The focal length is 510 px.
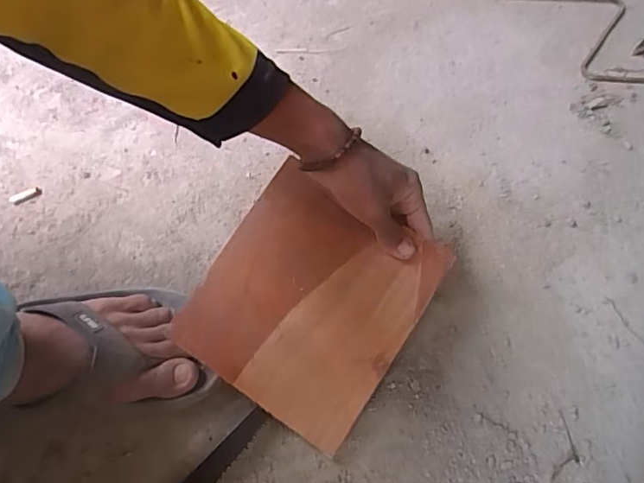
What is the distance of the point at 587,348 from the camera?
463 millimetres

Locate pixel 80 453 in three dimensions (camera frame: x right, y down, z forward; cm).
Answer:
(-21.4, 18.8, 44.8)

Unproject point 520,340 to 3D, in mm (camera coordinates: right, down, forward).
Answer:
(188, 94, 471)

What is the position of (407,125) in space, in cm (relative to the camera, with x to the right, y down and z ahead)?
(10.2, -13.7, 60.6)

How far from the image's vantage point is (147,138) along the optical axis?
0.619m

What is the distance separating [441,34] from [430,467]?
0.531 meters

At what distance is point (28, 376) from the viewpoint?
0.422 meters

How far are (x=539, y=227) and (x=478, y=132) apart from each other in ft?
0.453

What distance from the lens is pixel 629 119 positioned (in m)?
0.591

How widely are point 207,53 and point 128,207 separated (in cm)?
29.0

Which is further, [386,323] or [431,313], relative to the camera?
[431,313]

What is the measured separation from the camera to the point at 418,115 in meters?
0.613

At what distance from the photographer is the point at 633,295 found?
486 mm

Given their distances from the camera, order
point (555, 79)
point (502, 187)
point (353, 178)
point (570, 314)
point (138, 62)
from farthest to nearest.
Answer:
point (555, 79) → point (502, 187) → point (570, 314) → point (353, 178) → point (138, 62)

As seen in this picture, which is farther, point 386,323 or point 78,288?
point 78,288

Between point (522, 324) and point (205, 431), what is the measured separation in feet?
1.019

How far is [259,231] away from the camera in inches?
18.05

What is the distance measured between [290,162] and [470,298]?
0.719 ft

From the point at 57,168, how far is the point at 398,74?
1.401 ft

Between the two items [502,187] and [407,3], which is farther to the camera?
[407,3]

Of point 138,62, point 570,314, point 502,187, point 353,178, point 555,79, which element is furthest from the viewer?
point 555,79

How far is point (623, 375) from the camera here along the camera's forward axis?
0.449 m

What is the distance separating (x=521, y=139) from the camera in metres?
0.584
